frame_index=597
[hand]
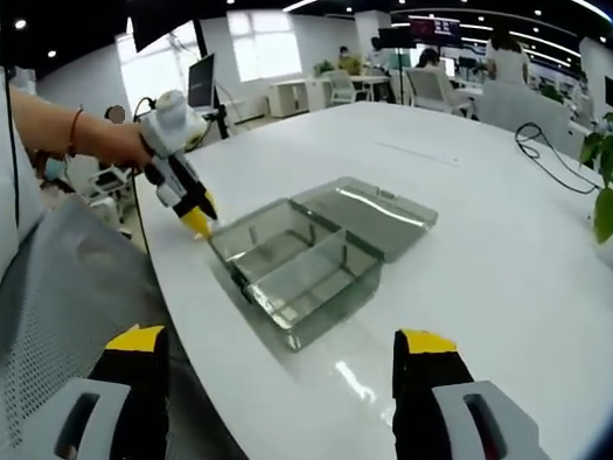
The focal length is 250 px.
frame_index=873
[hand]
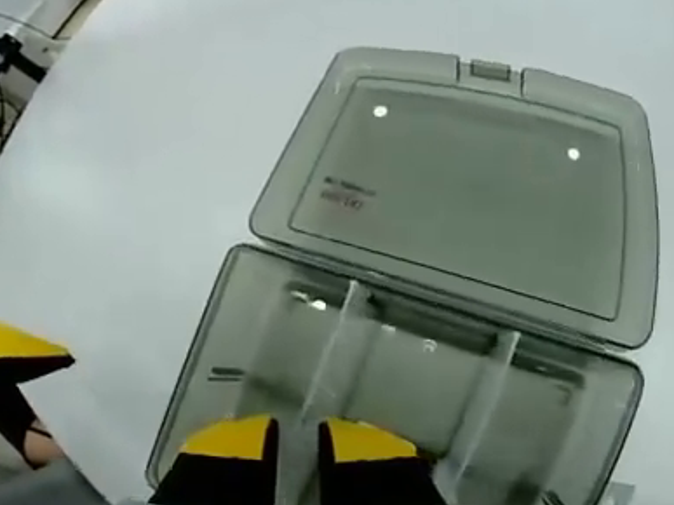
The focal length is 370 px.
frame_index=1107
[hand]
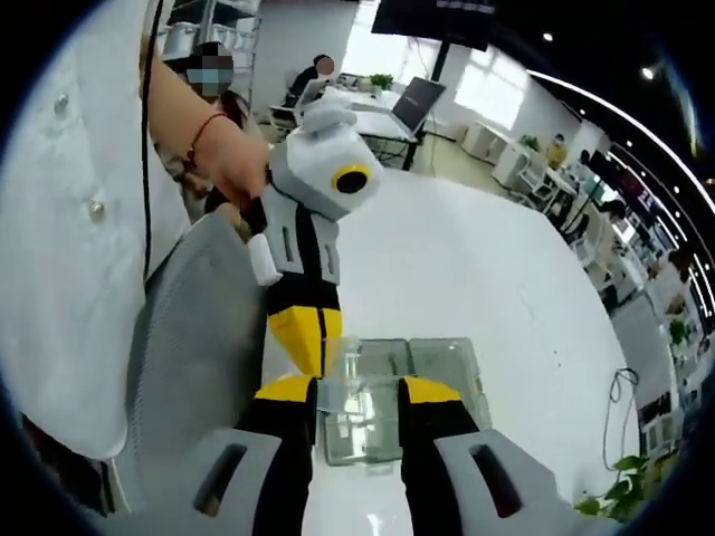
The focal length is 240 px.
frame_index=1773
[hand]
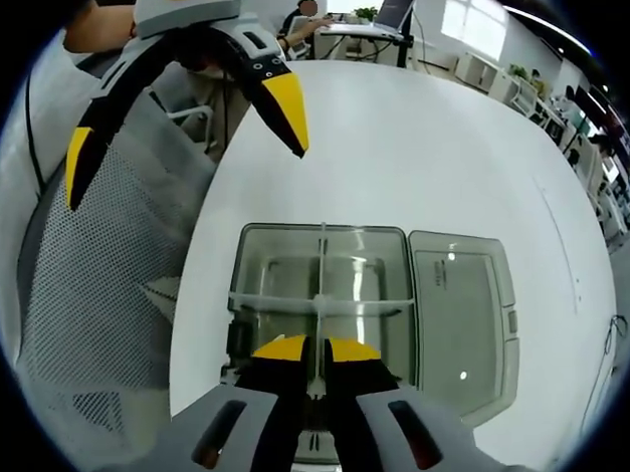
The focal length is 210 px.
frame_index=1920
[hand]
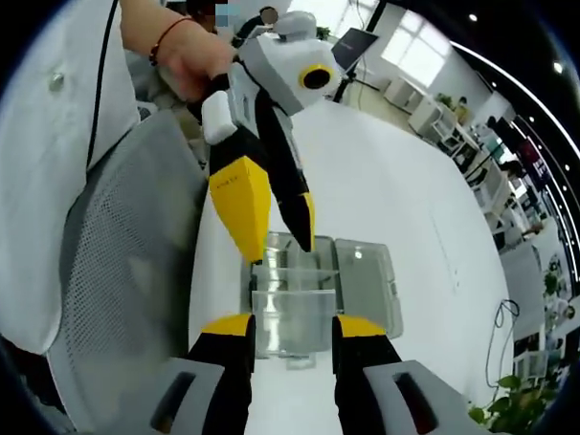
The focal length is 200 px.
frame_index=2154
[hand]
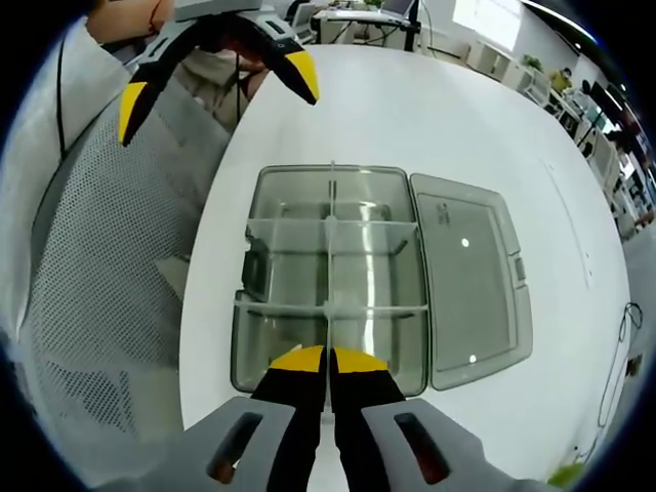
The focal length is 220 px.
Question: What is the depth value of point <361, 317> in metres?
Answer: 0.160

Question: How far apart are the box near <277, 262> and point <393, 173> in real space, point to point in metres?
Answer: 0.119

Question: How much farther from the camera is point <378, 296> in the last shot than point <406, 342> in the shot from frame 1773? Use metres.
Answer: 0.046

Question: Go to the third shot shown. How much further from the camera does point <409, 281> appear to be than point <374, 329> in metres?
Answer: 0.079

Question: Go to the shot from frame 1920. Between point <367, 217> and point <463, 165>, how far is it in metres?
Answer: 3.970

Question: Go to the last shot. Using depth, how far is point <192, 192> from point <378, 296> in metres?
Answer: 0.232

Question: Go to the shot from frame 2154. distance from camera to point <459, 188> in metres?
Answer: 0.167

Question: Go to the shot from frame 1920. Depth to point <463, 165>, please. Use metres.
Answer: 2.672

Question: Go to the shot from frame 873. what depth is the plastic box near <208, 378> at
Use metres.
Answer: 0.144

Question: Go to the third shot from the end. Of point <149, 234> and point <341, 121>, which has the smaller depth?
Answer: point <149, 234>

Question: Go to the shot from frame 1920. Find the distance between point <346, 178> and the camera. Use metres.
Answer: 0.449

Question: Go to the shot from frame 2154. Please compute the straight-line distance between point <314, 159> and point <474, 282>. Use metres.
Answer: 0.199

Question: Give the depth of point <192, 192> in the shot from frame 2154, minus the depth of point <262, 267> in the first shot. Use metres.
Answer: -0.072

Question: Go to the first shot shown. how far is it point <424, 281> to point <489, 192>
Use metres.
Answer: 0.275

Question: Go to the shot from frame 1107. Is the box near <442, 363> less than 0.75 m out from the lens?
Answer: Yes

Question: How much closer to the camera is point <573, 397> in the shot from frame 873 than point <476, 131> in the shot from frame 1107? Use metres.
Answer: 3.425

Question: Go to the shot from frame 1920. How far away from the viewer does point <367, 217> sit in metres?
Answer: 0.399

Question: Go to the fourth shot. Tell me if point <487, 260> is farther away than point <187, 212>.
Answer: No

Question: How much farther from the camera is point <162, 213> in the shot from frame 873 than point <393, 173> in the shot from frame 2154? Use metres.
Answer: 0.070

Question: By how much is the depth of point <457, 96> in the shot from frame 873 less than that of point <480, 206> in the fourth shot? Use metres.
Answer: 0.050

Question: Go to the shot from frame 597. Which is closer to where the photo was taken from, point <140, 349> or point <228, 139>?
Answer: point <140, 349>

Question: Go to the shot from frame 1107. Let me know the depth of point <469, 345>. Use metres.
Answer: 0.336

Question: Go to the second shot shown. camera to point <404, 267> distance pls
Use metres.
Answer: 0.134

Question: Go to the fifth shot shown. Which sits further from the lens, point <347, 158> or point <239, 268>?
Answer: point <347, 158>

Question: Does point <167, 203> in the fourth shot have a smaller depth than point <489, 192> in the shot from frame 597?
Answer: Yes

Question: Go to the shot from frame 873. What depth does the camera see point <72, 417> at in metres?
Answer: 0.203

